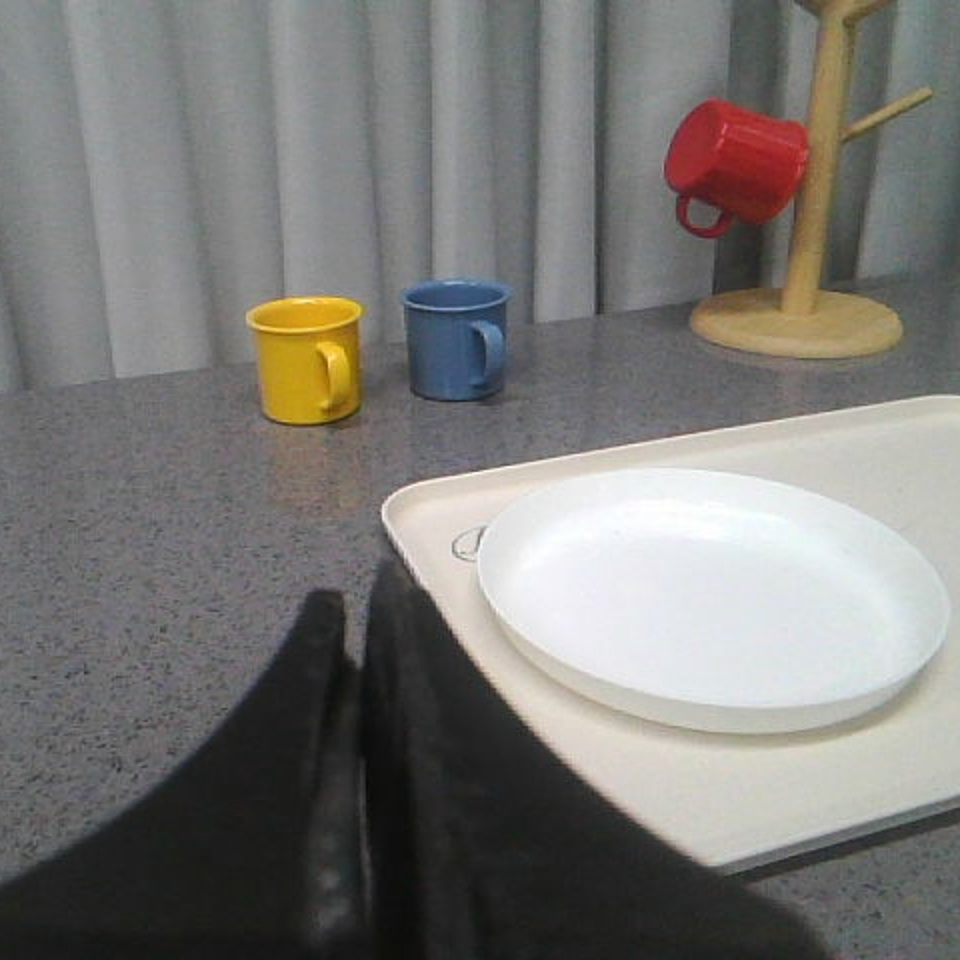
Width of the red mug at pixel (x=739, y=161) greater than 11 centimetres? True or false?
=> false
